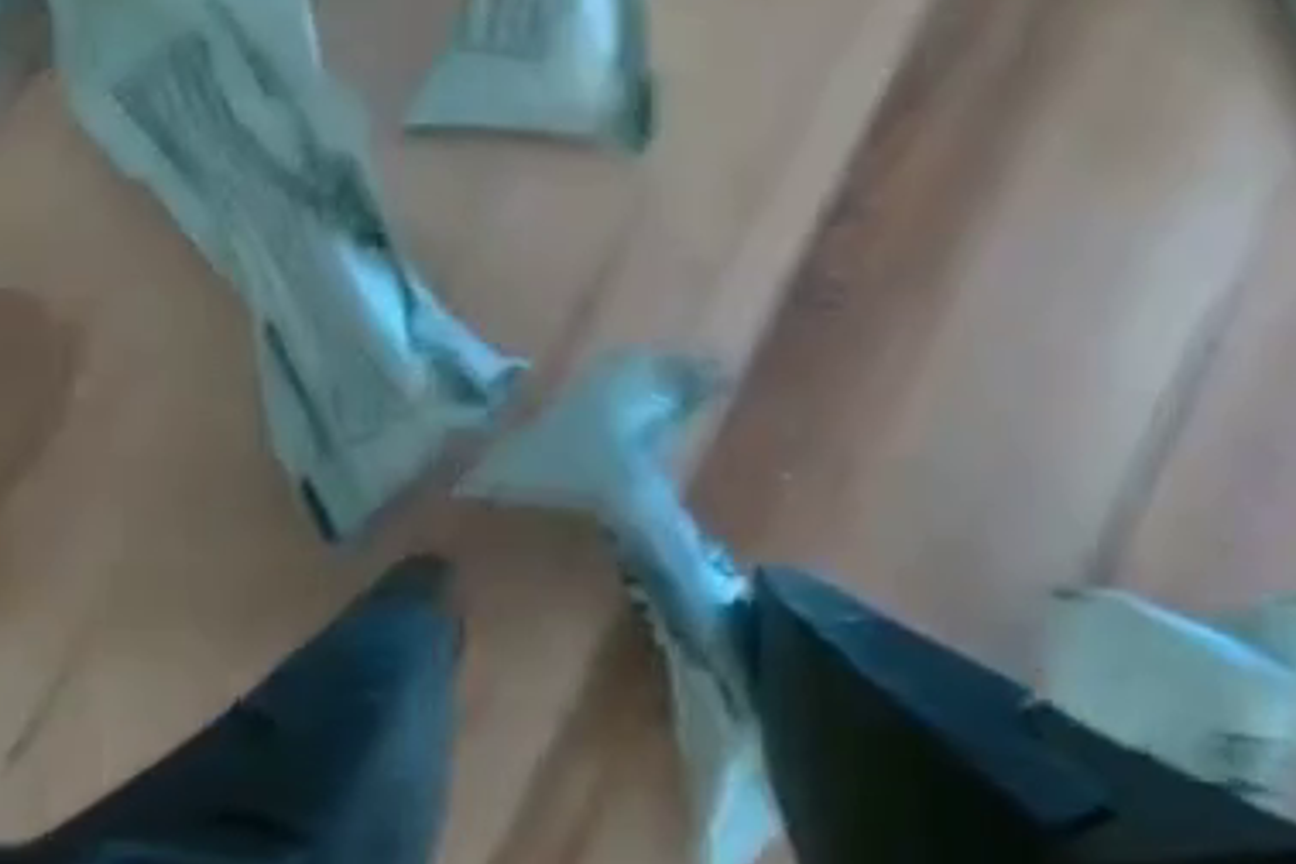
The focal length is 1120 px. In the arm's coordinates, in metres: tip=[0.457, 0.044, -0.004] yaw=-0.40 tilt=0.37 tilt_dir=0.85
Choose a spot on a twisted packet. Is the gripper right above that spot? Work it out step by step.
Twisted packet: pixel (711, 721)
Spot straight below the gripper: (614, 604)
Offset right in the image: about 0.009 m
Offset up in the image: about -0.010 m
Image right, in the arm's axes = (cos(yaw), sin(yaw)) = (cos(-0.40), sin(-0.40)) = (0.921, -0.389)
Image up, in the arm's axes = (-sin(yaw), cos(yaw)) = (0.389, 0.921)
Move = offset right * image right + offset up * image up = 0.009 * (0.921, -0.389) + (-0.010) * (0.389, 0.921) = (0.004, -0.013) m
Target = tip + move = (0.457, 0.044) + (0.004, -0.013) = (0.461, 0.031) m
Length of the move = sqrt(0.004^2 + (-0.013)^2) = 0.014 m
Lined up (within 0.02 m)? 0.014 < 0.02, so yes
